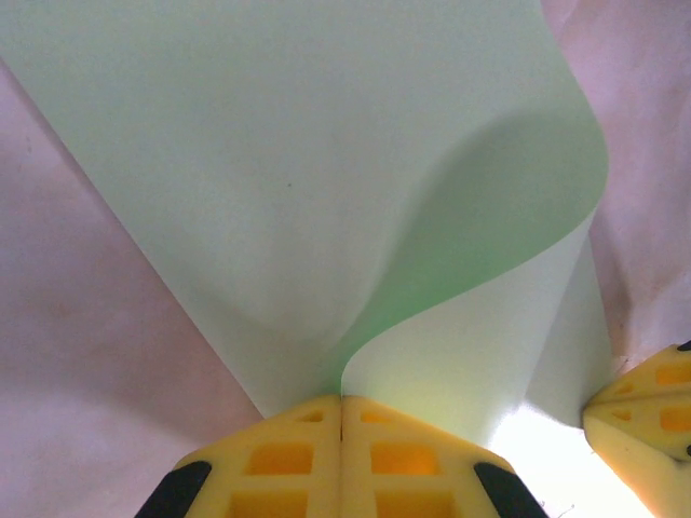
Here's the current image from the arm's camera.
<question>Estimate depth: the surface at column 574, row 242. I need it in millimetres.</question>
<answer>118 mm</answer>
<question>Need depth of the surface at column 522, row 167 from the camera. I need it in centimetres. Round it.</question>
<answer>10 cm</answer>
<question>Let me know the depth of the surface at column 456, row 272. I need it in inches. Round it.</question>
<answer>4 in</answer>
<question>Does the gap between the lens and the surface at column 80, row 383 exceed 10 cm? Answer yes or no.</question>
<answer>no</answer>
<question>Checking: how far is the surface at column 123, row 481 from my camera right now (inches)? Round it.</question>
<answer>3 in</answer>
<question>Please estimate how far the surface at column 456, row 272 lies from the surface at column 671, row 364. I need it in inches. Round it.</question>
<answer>3 in</answer>
